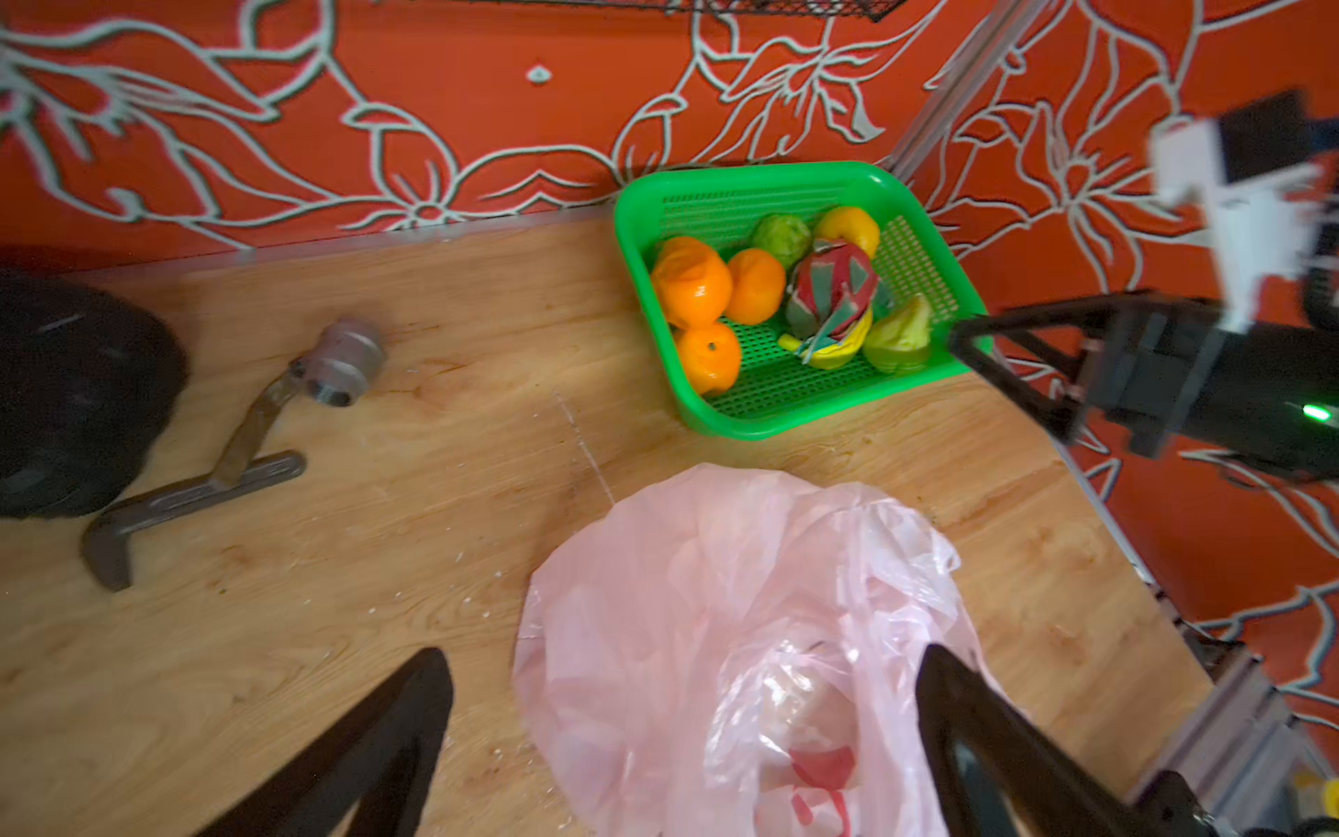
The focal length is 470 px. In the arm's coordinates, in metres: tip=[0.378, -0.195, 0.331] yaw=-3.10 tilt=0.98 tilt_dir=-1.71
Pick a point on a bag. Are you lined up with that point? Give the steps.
Bag: at (741, 754)
Going straight down, the gripper lands at: (580, 672)
Offset right in the picture ≈ 0.052 m
Offset up in the picture ≈ -0.026 m
Picture right, in the arm's axes = (cos(yaw), sin(yaw)) = (cos(-3.10), sin(-3.10)) = (-0.999, -0.042)
Picture up, in the arm's axes = (-sin(yaw), cos(yaw)) = (0.042, -0.999)
Move = offset right * picture right + offset up * picture up = 0.052 * (-0.999, -0.042) + (-0.026) * (0.042, -0.999) = (-0.053, 0.024) m
Goal = tip + move = (0.378, -0.195) + (-0.053, 0.024) = (0.325, -0.171) m
Length of the move = sqrt((-0.053)^2 + 0.024^2) = 0.058 m
Lined up (within 0.02 m)? 0.058 >= 0.02, so no
